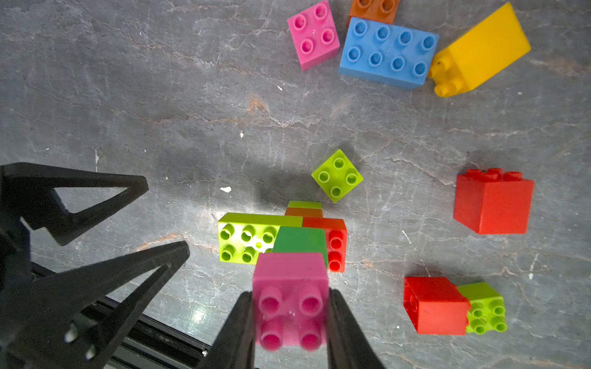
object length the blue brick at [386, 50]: 6.3 cm
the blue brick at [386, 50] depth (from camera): 15.1 cm
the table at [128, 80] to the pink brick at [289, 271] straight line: 23.0 cm
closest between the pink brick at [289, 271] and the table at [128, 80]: The pink brick
